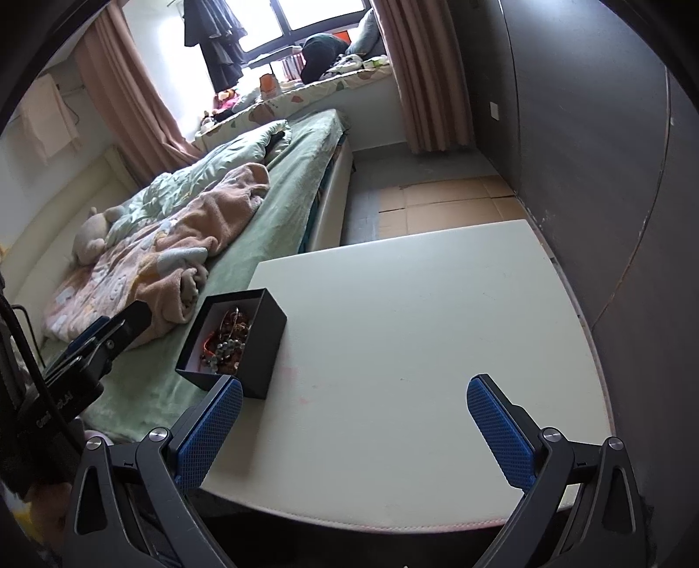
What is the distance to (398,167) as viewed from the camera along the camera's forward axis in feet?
4.830

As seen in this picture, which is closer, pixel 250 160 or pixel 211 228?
pixel 211 228

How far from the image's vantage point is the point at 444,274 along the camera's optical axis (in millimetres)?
311

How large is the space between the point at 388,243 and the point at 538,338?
237 mm

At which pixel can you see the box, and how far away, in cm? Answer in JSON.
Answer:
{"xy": [262, 350], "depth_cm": 27.9}

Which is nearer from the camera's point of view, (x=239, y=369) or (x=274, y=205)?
(x=239, y=369)

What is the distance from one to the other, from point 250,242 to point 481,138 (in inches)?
58.99

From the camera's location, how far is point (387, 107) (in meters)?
1.345

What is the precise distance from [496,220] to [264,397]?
3.505 ft

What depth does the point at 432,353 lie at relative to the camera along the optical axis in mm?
254

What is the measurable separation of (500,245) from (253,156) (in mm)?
798

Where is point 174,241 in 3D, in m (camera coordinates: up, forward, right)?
(0.129, 0.479, -0.388)

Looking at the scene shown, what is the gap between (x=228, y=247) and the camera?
1.697 feet

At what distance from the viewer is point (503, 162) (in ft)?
3.457

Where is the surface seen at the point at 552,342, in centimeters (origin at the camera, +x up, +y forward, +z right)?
(-4.1, 21.1, 19.7)

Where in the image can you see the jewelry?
(225, 341)

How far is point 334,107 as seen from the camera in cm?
135.8

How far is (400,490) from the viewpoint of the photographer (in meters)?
0.178

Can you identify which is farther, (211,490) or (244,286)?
(244,286)
